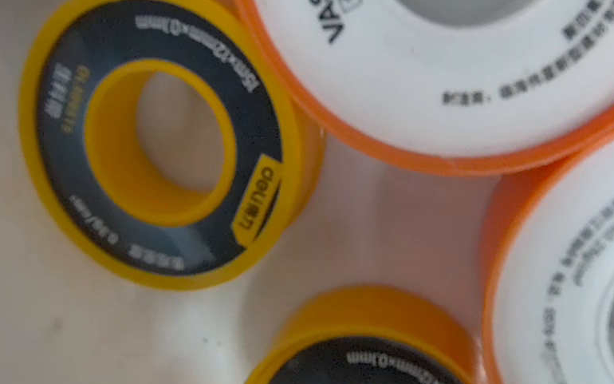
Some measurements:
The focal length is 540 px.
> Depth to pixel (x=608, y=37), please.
66 mm
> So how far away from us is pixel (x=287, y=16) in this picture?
75 mm
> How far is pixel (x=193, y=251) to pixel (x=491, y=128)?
62 mm
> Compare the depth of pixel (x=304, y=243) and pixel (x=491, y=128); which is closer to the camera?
pixel (x=491, y=128)
